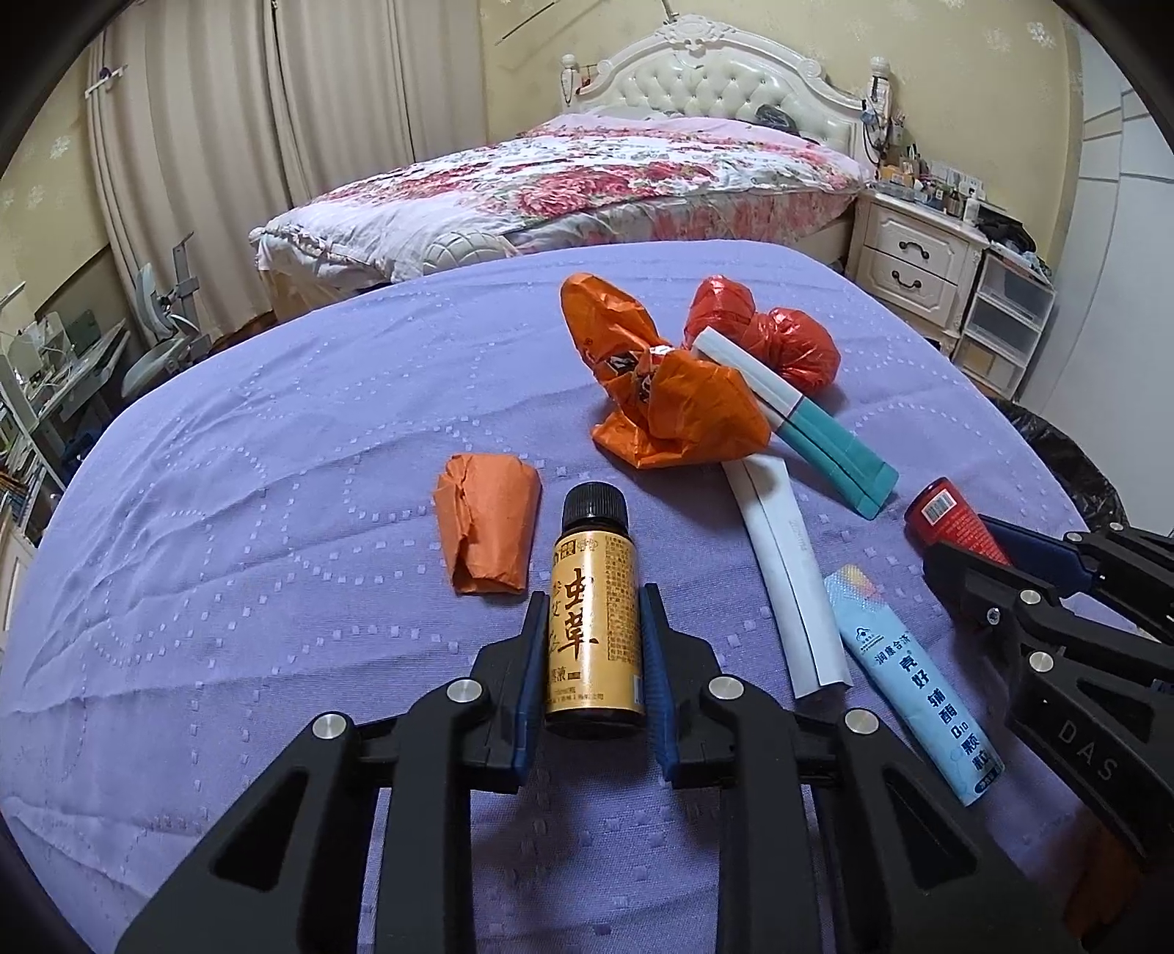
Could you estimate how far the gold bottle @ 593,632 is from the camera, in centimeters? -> 9.9 cm, roughly.
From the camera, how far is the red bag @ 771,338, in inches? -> Roughly 7.0 in from the viewpoint.
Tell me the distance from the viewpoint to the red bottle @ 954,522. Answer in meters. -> The camera is 0.116 m from the red bottle @ 954,522.
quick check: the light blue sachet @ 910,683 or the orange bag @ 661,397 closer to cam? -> The light blue sachet, by the look of it.
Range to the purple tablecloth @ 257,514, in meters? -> Its depth is about 0.162 m.
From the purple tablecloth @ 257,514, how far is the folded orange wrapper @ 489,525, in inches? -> Somewhere around 4.8 in.
